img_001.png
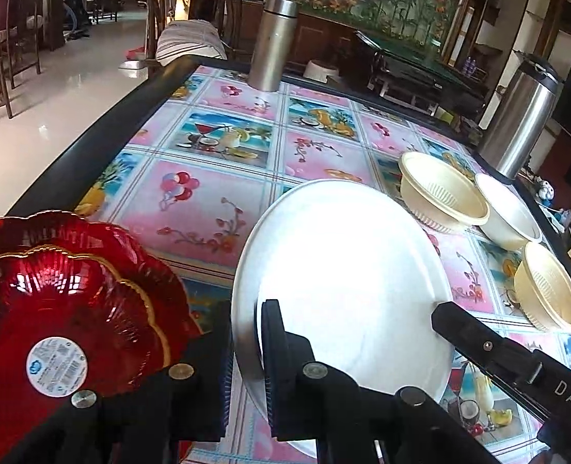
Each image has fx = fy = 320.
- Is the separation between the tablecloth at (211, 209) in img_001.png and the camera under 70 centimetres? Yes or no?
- Yes.
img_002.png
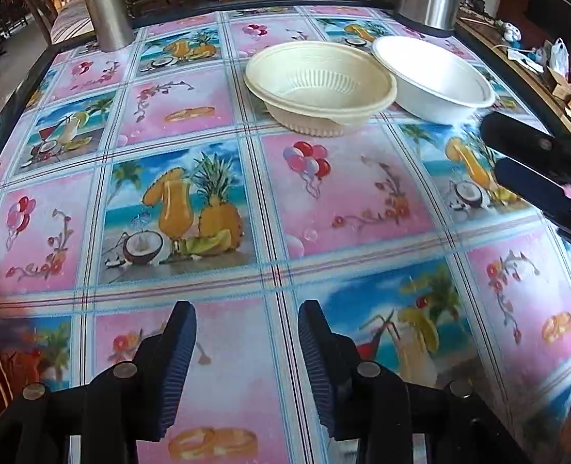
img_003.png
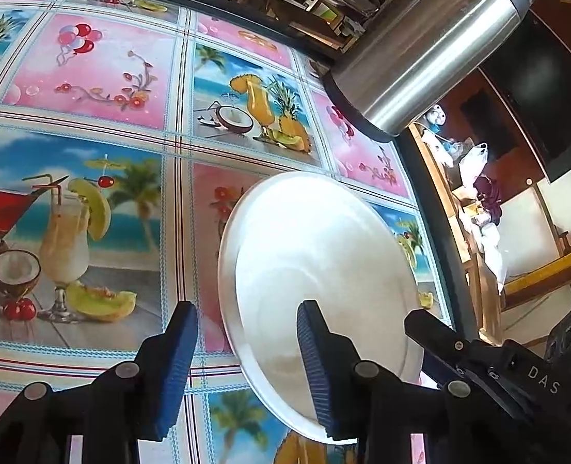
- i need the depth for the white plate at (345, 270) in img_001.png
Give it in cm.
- ~16.8 centimetres.
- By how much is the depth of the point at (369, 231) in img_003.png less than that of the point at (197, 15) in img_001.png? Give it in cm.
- 242.7 centimetres.
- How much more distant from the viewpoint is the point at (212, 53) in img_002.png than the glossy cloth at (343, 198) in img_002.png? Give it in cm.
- ~12.6 centimetres.
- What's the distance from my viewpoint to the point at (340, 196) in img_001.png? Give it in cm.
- ~15.8 centimetres.
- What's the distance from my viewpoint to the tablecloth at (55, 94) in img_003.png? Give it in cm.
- ~15.7 centimetres.
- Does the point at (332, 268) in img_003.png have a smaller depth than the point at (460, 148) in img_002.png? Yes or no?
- Yes.
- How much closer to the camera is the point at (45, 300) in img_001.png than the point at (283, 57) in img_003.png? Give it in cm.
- 16.8 centimetres.
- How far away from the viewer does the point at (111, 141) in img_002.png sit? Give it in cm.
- ~28.0 centimetres.
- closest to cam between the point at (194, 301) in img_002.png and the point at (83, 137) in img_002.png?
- The point at (194, 301) in img_002.png.
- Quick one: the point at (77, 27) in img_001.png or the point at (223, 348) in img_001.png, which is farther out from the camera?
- The point at (77, 27) in img_001.png.
